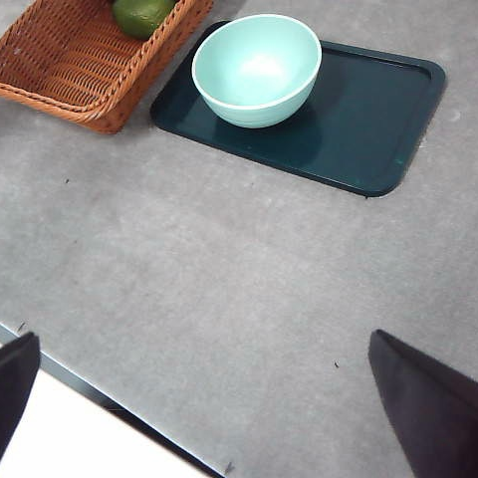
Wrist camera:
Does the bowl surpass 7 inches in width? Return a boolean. false
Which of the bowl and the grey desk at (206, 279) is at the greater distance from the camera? bowl
